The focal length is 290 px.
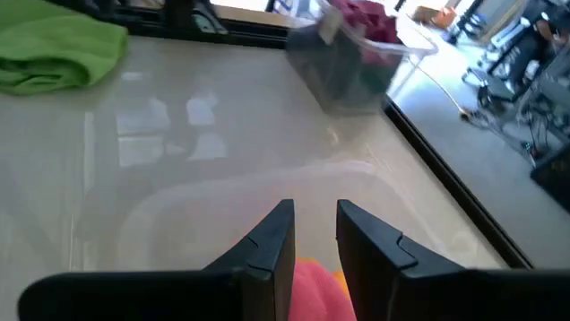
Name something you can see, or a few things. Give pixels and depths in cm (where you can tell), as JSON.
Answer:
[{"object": "pink towel", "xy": [313, 290]}, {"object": "lime green towel", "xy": [53, 48], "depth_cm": 37.2}]

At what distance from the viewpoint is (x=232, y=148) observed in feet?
1.31

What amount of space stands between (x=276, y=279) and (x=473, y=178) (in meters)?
2.40

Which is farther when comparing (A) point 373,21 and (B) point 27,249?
(A) point 373,21

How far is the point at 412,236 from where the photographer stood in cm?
39.2

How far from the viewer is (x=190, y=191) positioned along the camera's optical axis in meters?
0.33

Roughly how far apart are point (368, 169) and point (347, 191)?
0.07 meters

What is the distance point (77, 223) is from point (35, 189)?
5.7 cm

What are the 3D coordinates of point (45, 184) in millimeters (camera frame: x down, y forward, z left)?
(24, 290, 237)

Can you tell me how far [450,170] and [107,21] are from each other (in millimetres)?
630

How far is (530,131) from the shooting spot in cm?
261.8

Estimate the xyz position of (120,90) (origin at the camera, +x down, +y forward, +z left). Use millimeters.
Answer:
(-98, 408, 229)

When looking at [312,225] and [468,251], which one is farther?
[468,251]

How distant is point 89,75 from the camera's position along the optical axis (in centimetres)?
38.3

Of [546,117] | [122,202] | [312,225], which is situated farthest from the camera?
[546,117]

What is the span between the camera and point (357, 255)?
0.267 feet

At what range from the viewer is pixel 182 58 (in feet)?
1.65

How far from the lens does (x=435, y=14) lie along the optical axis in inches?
153.47
